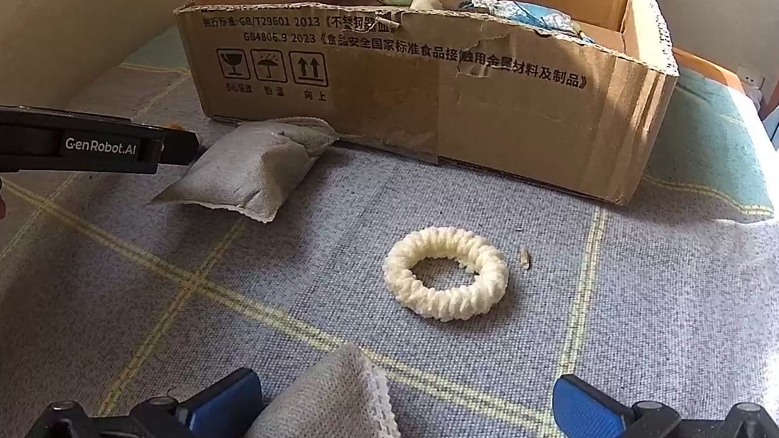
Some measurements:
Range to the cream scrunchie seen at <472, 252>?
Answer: 18 cm.
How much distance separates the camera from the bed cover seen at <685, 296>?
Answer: 18 cm.
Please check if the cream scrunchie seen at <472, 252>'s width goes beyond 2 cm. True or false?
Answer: True.
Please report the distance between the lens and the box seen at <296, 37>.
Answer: 19 cm.
